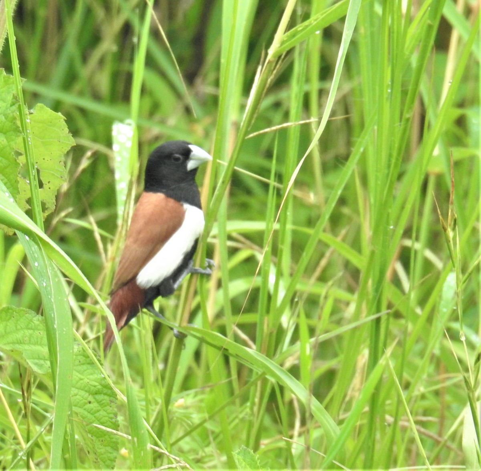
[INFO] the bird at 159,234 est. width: 4.3 centimeters
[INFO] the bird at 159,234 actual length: 10.8 centimeters
